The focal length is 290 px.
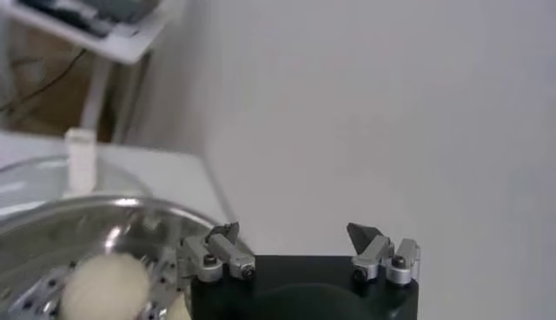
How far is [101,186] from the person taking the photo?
573 millimetres

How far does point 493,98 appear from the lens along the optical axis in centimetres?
32.5

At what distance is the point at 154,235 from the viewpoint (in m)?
0.376

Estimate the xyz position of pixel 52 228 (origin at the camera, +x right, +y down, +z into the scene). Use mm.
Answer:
(-246, 72, 303)

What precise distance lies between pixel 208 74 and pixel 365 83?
0.664 meters

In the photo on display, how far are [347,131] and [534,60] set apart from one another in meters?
0.251

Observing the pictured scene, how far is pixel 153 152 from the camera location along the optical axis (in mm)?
751

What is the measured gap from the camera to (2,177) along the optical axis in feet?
1.638

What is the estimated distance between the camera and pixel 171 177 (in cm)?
71.2

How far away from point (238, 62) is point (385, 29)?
485 millimetres

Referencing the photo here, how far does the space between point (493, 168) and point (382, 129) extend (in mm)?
155

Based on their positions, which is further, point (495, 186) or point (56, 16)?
point (56, 16)

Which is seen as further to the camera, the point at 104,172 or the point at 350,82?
the point at 104,172

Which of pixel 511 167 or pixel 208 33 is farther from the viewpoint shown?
pixel 208 33

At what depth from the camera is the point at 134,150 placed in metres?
0.721

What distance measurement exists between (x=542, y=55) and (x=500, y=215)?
172mm

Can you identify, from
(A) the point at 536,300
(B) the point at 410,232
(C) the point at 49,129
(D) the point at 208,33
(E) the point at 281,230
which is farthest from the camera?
(C) the point at 49,129

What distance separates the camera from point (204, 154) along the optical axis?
92.2 centimetres

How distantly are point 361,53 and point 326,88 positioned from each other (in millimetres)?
91

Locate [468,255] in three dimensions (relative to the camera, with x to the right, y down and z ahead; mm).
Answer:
(219, 110, 329)

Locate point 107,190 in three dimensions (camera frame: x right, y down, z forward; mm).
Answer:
(-360, 61, 585)

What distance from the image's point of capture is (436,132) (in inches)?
14.66

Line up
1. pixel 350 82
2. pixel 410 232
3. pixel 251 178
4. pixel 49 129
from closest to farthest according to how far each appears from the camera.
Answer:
pixel 410 232
pixel 350 82
pixel 251 178
pixel 49 129
